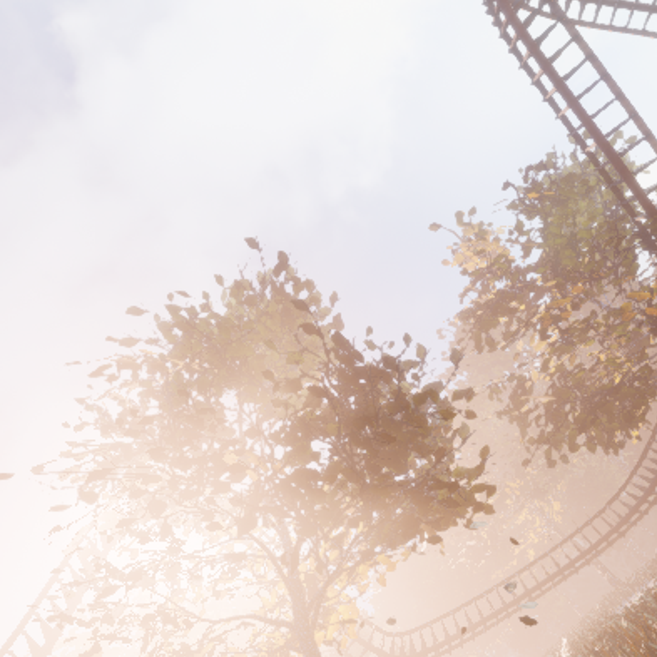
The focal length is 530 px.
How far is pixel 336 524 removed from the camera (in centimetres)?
1161

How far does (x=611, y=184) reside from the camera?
70.9 ft

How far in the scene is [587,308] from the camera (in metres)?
71.5

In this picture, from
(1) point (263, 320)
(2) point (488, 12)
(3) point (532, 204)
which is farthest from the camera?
(3) point (532, 204)

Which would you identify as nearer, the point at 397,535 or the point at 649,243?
the point at 397,535

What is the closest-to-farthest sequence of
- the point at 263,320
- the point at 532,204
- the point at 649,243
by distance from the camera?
the point at 263,320 < the point at 649,243 < the point at 532,204

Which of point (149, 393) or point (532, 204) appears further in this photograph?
point (532, 204)

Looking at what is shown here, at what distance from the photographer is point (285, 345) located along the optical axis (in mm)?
16876

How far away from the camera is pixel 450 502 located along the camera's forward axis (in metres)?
13.0

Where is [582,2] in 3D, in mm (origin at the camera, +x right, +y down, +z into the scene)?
(13308, -16877, 28751)

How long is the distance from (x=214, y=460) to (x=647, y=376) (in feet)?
65.2

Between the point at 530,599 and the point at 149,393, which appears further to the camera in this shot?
the point at 530,599

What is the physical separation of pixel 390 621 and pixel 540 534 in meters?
51.9

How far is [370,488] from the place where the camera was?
1154 cm

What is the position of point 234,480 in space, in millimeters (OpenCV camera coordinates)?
(-2004, 3318, 11359)

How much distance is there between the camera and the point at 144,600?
2079 inches

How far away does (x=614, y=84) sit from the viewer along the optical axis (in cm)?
2008

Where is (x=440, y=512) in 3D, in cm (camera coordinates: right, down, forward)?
(314, 520, 1459)

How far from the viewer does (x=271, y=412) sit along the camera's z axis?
15.3 meters

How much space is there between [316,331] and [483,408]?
52.2 metres

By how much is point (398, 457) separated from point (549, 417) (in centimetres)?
1737

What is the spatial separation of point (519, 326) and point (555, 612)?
60.7m

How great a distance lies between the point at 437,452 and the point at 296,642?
7.06 metres
